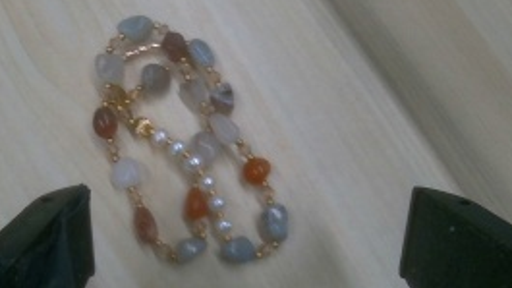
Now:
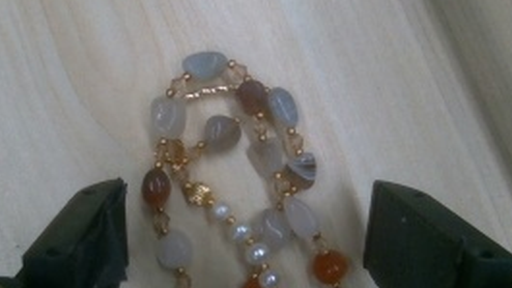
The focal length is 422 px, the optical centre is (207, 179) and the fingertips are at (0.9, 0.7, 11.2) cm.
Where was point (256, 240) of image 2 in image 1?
[191, 153]
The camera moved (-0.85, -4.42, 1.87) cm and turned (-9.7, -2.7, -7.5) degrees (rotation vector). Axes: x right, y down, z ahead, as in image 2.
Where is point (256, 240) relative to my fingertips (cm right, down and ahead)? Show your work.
In image 1: (191, 153)
Lens distortion: small
Corrected for the turn = (191, 153) rotated by (9.7, 2.7, 7.5) degrees = (219, 79)
Disparity in y = 79 - 240 = -161 px
Pixels from centre = 79 - 179 = -100 px
Depth = (focal length * move down - pixels from centre * move ahead) / disparity = (422 * (-4.42) - (-100) * 1.87) / (-161) = (-1865.24 - (-187)) / (-161) = -1678.24 / (-161) = 10.4 cm
Right of the camera = (x - centre x) * depth / focal length = (256 - 207) * 10.4 / 422 = 1.2 cm
Down from the camera = (y - centre y) * depth / focal length = (240 - 179) * 10.4 / 422 = 1.5 cm
From the fingertips = (right, down, depth) - fingertips = (1.2, 1.5, 10.4) - (0.9, 0.7, 11.2) = (0.3, 0.8, -0.8) cm
Between the fingers? yes
